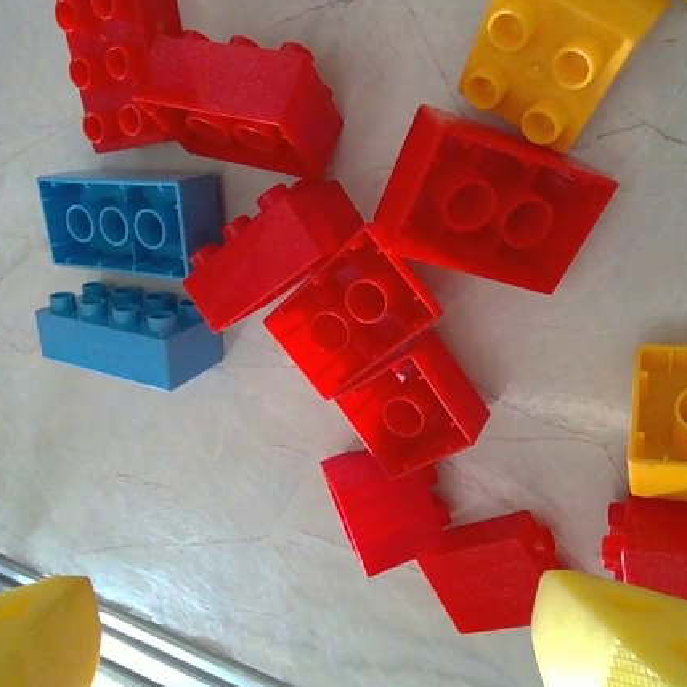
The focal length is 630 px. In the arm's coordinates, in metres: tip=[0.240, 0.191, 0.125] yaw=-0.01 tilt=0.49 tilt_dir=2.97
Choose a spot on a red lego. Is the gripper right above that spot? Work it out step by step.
Red lego: at (480, 203)
Where the gripper would land: (493, 357)
Error right in the picture: about -0.001 m
Error up in the picture: about 0.048 m
Picture right, in the arm's axes = (cos(yaw), sin(yaw)) = (cos(-0.01), sin(-0.01)) = (1.000, -0.010)
Picture up, in the arm's axes = (-sin(yaw), cos(yaw)) = (0.010, 1.000)
Move = error right * picture right + error up * picture up = -0.001 * (1.000, -0.010) + 0.048 * (0.010, 1.000) = (-0.001, 0.048) m
Target = tip + move = (0.240, 0.191) + (-0.001, 0.048) = (0.239, 0.239) m
Distance to move = sqrt((-0.001)^2 + 0.048^2) = 0.048 m
Lined up (within 0.02 m)? 0.048 >= 0.02, so no
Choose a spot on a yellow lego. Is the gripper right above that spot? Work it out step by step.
Yellow lego: at (556, 42)
Where the gripper would land: (493, 357)
Error right in the picture: about 0.011 m
Error up in the picture: about 0.081 m
Picture right, in the arm's axes = (cos(yaw), sin(yaw)) = (cos(-0.01), sin(-0.01)) = (1.000, -0.010)
Picture up, in the arm's axes = (-sin(yaw), cos(yaw)) = (0.010, 1.000)
Move = error right * picture right + error up * picture up = 0.011 * (1.000, -0.010) + 0.081 * (0.010, 1.000) = (0.012, 0.081) m
Target = tip + move = (0.240, 0.191) + (0.012, 0.081) = (0.252, 0.272) m
Distance to move = sqrt(0.012^2 + 0.081^2) = 0.082 m
Lined up (within 0.02 m)? 0.082 >= 0.02, so no
